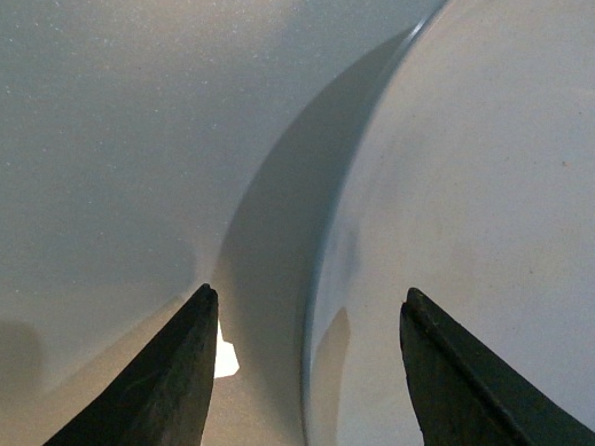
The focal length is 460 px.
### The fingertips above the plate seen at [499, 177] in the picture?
No.

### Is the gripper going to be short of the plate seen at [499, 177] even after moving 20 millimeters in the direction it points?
Yes.

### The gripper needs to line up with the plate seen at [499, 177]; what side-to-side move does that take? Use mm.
55 millimeters right.

